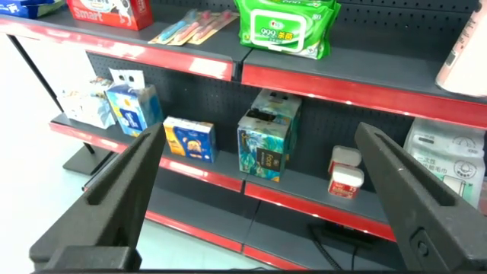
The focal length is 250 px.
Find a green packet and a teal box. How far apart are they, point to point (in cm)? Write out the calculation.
Green packet: pixel (284, 25), depth: about 48.7 cm
Teal box: pixel (134, 102), depth: about 78.2 cm
Gap across the image: about 43.6 cm
Depth gap = 78.2 - 48.7 = 29.5 cm
Straight-line distance = sqrt(gap across the image^2 + depth gap^2) = sqrt(43.6^2 + 29.5^2) = 52.6 cm
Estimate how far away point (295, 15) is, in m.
0.470
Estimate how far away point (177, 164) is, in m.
0.826
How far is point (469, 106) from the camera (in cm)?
40.7
